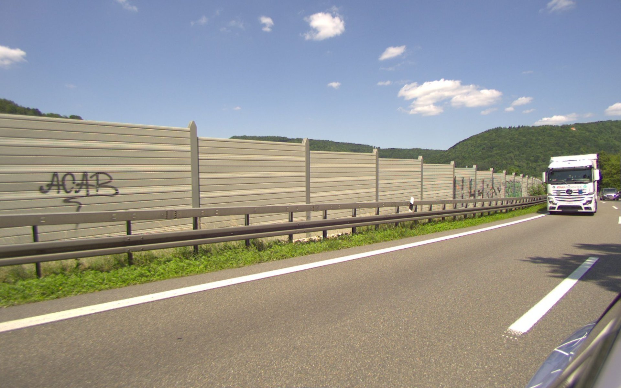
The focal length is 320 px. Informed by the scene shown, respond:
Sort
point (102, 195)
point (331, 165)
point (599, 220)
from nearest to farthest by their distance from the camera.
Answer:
point (102, 195)
point (331, 165)
point (599, 220)

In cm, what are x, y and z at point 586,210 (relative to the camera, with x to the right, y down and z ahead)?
(1866, 129, 2141)

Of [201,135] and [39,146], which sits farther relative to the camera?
[201,135]

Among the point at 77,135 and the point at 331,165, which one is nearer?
the point at 77,135

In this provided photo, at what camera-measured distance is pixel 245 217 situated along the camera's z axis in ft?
31.2

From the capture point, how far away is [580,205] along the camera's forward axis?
20.9m

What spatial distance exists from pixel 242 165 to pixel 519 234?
32.2 feet

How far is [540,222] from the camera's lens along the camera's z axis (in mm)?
15525

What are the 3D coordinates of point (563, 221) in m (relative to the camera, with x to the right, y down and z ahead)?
(12.72, 1.49, 15.87)

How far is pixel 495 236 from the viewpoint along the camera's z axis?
1082 cm

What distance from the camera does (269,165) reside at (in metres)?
10.0

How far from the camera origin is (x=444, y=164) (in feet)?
59.9

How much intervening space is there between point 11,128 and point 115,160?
181cm

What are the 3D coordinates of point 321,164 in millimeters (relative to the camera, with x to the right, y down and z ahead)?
(549, -909, 11511)

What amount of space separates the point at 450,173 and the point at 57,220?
18463 millimetres

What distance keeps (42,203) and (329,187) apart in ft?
27.0

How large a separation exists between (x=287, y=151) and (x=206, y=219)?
11.1ft

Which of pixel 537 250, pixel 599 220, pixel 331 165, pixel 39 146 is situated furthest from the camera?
pixel 599 220

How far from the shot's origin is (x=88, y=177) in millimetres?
6963

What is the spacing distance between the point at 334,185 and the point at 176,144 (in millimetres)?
5930

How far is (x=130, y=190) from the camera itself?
7.48 m

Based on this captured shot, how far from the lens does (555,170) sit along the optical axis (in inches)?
921

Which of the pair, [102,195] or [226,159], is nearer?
[102,195]
